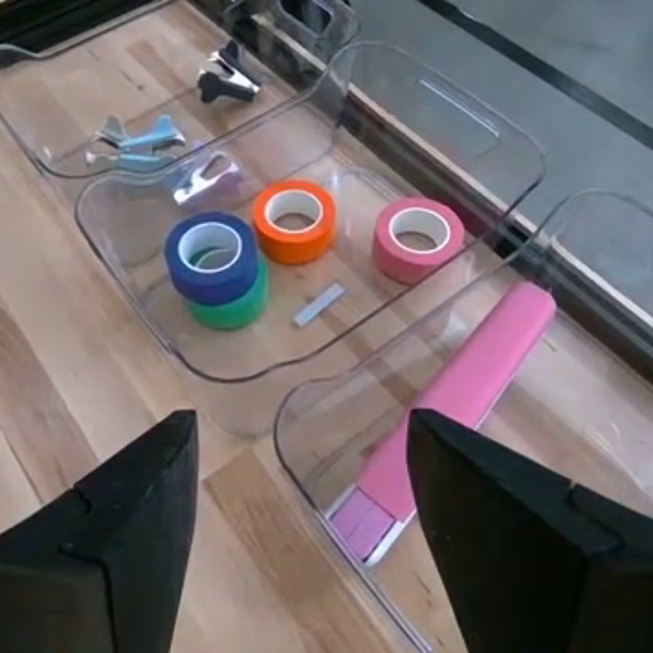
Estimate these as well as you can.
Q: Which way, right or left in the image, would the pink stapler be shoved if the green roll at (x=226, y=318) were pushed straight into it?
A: right
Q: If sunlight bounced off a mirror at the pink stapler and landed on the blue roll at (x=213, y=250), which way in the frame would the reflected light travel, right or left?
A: left
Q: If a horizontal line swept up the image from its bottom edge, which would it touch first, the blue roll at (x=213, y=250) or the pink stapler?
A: the pink stapler
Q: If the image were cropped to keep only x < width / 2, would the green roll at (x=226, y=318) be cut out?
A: no
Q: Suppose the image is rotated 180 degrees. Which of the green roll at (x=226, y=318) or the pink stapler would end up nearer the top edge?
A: the pink stapler
